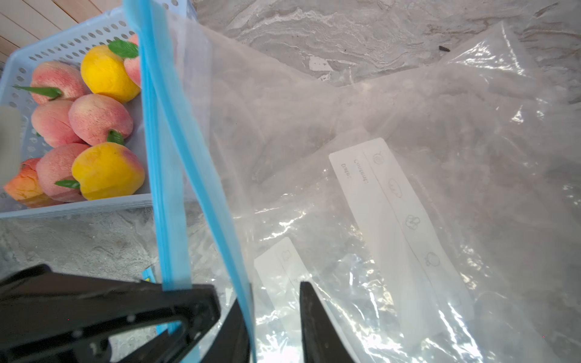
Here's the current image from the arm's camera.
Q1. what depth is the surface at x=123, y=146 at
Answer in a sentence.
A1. Measured from the camera, the surface at x=123, y=146 is 0.275 m away.

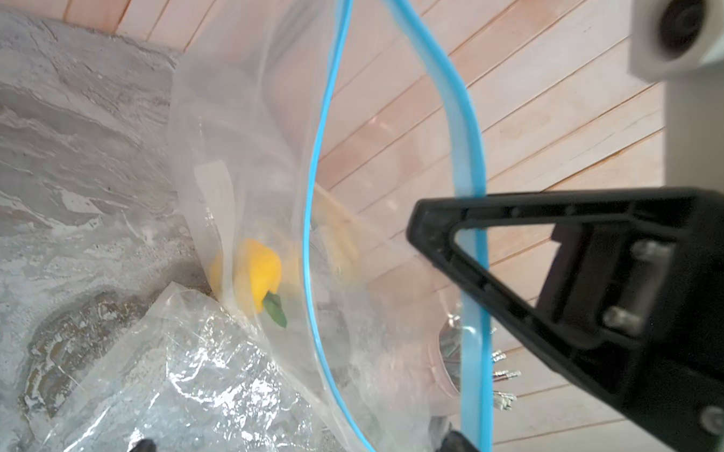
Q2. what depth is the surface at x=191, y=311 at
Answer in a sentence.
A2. Measured from the camera, the surface at x=191, y=311 is 0.343 m away.

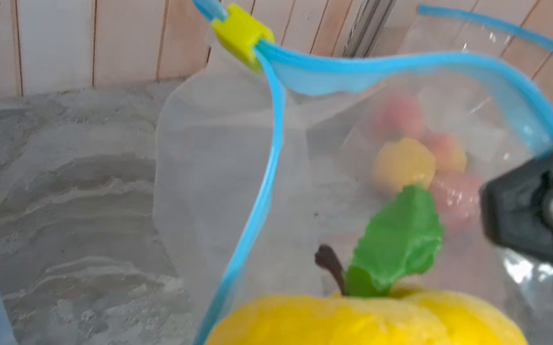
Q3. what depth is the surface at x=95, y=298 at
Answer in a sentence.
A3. Measured from the camera, the surface at x=95, y=298 is 0.367 m away.

